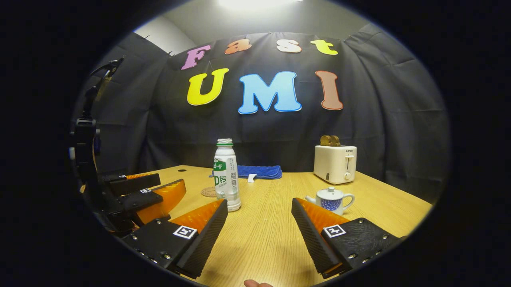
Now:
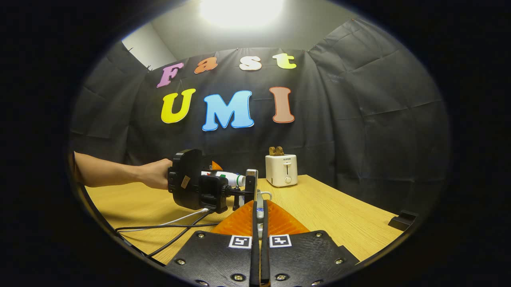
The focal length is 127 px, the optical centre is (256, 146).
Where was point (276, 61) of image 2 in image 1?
[315, 47]
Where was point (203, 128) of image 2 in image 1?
[240, 111]
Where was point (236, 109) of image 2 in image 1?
[280, 91]
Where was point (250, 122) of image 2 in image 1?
[297, 106]
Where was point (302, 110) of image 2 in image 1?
[349, 98]
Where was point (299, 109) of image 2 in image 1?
[347, 96]
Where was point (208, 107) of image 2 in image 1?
[245, 87]
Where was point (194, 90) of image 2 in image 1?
[226, 69]
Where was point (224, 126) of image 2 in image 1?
[266, 108]
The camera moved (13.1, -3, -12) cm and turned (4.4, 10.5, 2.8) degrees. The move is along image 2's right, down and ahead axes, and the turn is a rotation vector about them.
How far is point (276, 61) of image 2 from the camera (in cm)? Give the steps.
Same point in image 1: (315, 47)
Lens distortion: too large to triangulate
Estimated depth ≈ 89.4 cm
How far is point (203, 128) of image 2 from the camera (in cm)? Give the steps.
Same point in image 1: (240, 111)
Lens distortion: too large to triangulate
Estimated depth ≈ 81.5 cm
